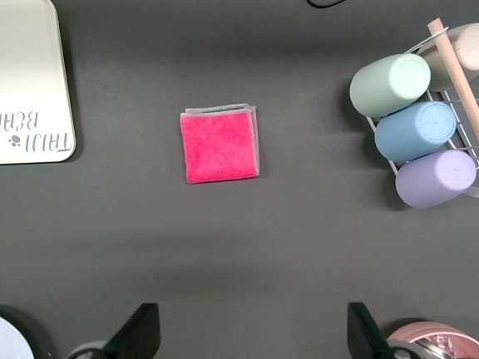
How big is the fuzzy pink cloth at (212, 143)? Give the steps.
True size ~ 12.2 cm
Endpoints: (184, 146), (257, 139)
Size in the image = sqrt((257 - 184)**2 + (146 - 139)**2) = 73 px
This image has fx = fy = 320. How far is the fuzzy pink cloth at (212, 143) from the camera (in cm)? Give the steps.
Depth = focal length * true size / size in the image = 320 * 12.2 / 73 = 53.5 cm
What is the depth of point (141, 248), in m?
0.582
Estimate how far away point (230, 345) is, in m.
0.611
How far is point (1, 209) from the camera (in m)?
0.573
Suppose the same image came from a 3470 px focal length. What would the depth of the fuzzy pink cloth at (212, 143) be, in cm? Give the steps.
Depth = focal length * true size / size in the image = 3470 * 12.2 / 73 = 579.9 cm
